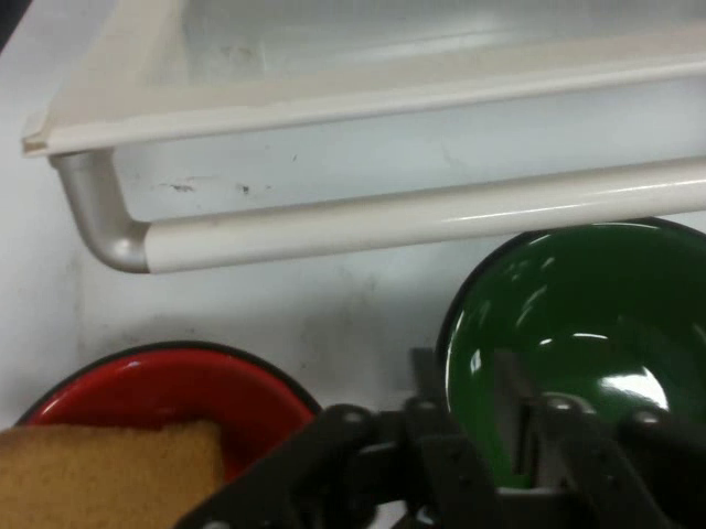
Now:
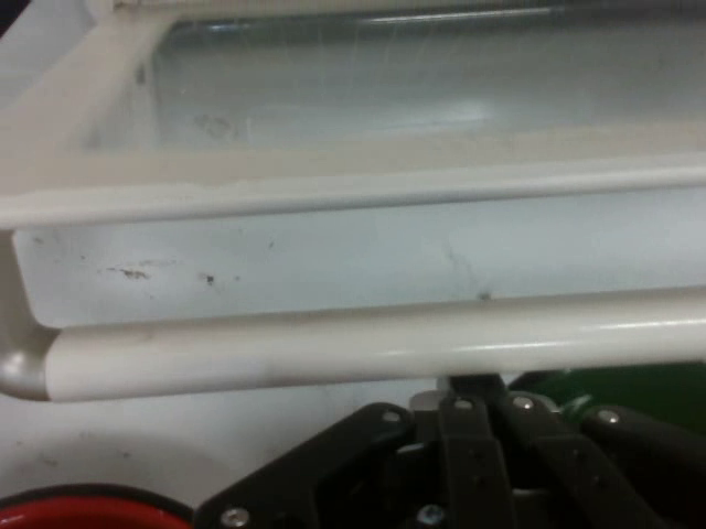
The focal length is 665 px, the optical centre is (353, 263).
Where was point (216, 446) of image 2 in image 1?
[263, 320]
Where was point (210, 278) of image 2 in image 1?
[245, 188]
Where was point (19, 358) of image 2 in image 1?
[125, 243]
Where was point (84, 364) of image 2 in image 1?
[171, 245]
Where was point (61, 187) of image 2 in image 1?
[146, 115]
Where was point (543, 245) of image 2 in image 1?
[525, 143]
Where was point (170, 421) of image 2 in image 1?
[224, 303]
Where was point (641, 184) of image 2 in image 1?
[571, 87]
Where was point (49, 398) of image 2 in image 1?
[149, 271]
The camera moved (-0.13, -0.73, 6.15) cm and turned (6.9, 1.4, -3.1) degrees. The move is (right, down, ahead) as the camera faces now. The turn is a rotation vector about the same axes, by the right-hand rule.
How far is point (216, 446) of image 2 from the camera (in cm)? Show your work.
Same point in image 1: (263, 320)
Lens distortion: small
Corrected for the turn = (263, 320) rotated by (-6.9, -1.4, 3.1) degrees = (239, 397)
Shift in y = 397 - 446 = -49 px
Pixels from centre = 397 - 263 = 134 px
Depth = (focal length × move down - pixels from centre × move ahead) / shift = (665 × (-0.73) - 134 × 6.15) / (-49) = (-485.45 - 824.1) / (-49) = -1309.55 / (-49) = 26.7 cm
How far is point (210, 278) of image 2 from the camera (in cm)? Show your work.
Same point in image 1: (245, 188)
Lens distortion: small
Corrected for the turn = (245, 188) rotated by (-6.9, -1.4, 3.1) degrees = (231, 262)
Shift in x = 231 - 210 = 21 px
Pixels from centre = 231 - 353 = -122 px
Depth = (focal length × move right - pixels from centre × move ahead) / shift = (665 × (-0.13) - (-122) × 6.15) / 21 = (-86.45 - (-750.3)) / 21 = 663.85 / 21 = 31.6 cm
